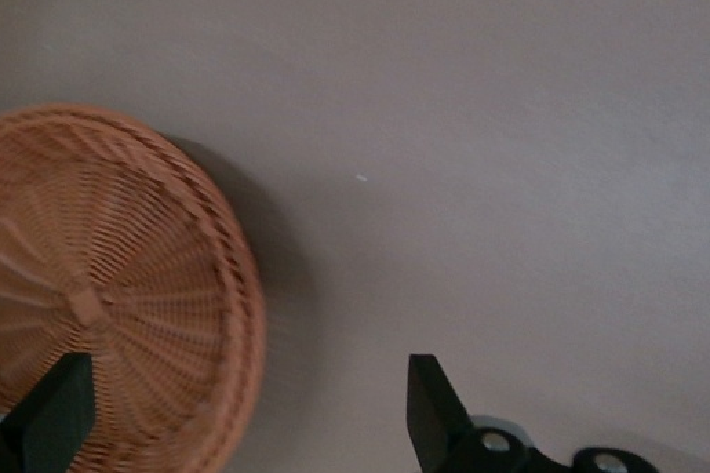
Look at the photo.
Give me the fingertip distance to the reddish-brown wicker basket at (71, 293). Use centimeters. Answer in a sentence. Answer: The separation between the fingertips and the reddish-brown wicker basket at (71, 293) measures 29.0 centimetres.
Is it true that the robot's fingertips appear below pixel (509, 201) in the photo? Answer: Yes.
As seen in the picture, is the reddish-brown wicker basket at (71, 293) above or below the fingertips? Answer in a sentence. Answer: In the picture, the reddish-brown wicker basket at (71, 293) is above the fingertips.
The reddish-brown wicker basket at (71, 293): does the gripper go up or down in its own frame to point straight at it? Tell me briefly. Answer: Go down.
